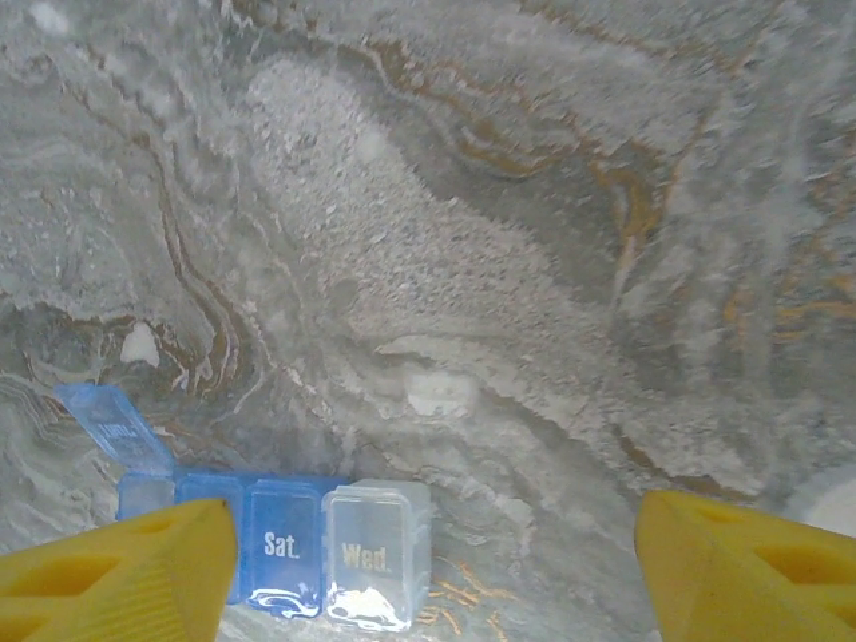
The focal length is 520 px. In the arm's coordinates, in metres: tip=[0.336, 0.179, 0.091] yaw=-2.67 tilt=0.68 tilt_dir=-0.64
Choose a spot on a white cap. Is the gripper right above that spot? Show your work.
White cap: at (821, 502)
Spot straight below the gripper: (517, 469)
Error right in the picture ≈ 0.080 m
Error up in the picture ≈ -0.007 m
Picture right, in the arm's axes = (cos(yaw), sin(yaw)) = (cos(-2.67), sin(-2.67)) = (-0.891, -0.454)
Picture up, in the arm's axes = (-sin(yaw), cos(yaw)) = (0.454, -0.891)
Move = error right · picture right + error up · picture up = 0.080 · (-0.891, -0.454) + (-0.007) · (0.454, -0.891) = (-0.074, -0.030) m
Target = tip + move = (0.336, 0.179) + (-0.074, -0.030) = (0.262, 0.149) m
Distance to move = √((-0.074)² + (-0.030)²) = 0.080 m
Lined up (within 0.02 m)? 0.080 ≥ 0.02, so no
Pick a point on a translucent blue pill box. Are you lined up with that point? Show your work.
Translucent blue pill box: at (277, 514)
Spot straight below the gripper: (517, 469)
Error right in the picture ≈ -0.071 m
Error up in the picture ≈ -0.012 m
Picture right, in the arm's axes = (cos(yaw), sin(yaw)) = (cos(-2.67), sin(-2.67)) = (-0.891, -0.454)
Picture up, in the arm's axes = (-sin(yaw), cos(yaw)) = (0.454, -0.891)
Move = error right · picture right + error up · picture up = -0.071 · (-0.891, -0.454) + (-0.012) · (0.454, -0.891) = (0.058, 0.043) m
Target = tip + move = (0.336, 0.179) + (0.058, 0.043) = (0.394, 0.222) m
Distance to move = √(0.058² + 0.043²) = 0.072 m
Lined up (within 0.02 m)? 0.072 ≥ 0.02, so no
